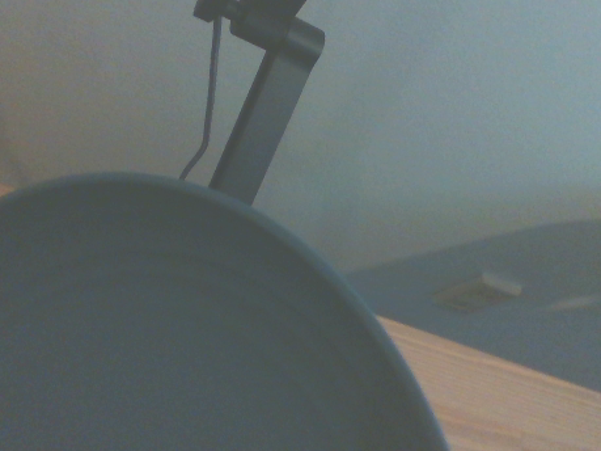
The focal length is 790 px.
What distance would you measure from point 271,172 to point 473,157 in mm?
225

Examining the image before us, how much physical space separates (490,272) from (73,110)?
0.570m

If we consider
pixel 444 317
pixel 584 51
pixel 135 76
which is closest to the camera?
pixel 584 51

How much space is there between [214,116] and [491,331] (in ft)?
2.074

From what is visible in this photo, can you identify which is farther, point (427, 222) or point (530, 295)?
point (530, 295)

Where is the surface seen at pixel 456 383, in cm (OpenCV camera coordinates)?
(9.7, 9.8, 49.4)

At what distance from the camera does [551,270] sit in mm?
1035

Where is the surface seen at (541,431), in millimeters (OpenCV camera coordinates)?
(158, 135, 521)

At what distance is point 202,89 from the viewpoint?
2.561ft

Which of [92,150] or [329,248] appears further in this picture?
[329,248]

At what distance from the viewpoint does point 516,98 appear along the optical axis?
740 millimetres

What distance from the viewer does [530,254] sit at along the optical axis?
1.006 meters

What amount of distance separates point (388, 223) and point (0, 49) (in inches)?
18.93

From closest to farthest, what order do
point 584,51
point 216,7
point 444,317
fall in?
point 216,7
point 584,51
point 444,317

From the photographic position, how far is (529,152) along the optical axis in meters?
0.812

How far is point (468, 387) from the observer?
498mm

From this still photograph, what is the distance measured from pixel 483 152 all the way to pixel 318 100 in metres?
0.184

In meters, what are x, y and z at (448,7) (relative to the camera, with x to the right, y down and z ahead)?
(0.121, -0.178, 0.650)

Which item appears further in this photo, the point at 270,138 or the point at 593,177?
the point at 593,177

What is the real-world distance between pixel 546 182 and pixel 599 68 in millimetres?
186

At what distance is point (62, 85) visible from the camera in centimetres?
80.6

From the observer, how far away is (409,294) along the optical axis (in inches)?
45.54

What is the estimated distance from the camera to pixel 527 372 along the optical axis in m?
0.530
